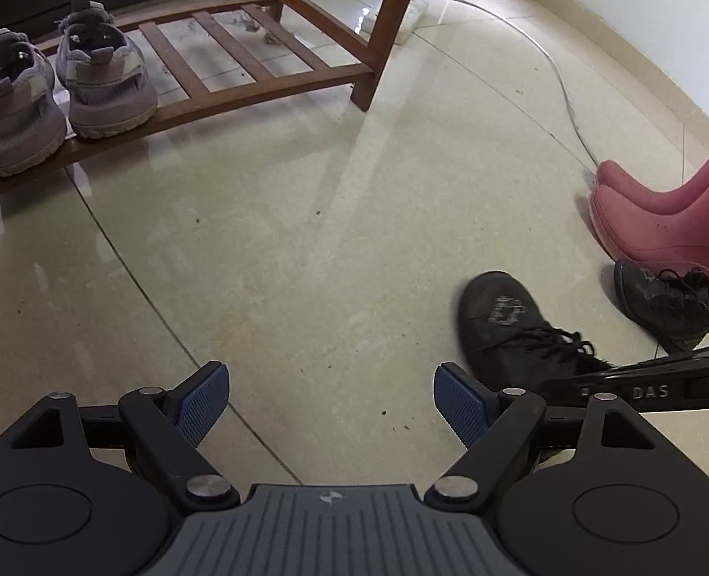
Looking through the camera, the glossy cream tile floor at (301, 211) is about 36.7 cm away.
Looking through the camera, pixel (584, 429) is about 7.9 cm away.
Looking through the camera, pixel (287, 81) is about 37.7 cm away.
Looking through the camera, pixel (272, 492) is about 6.1 cm away.
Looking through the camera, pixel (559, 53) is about 88.9 cm away.
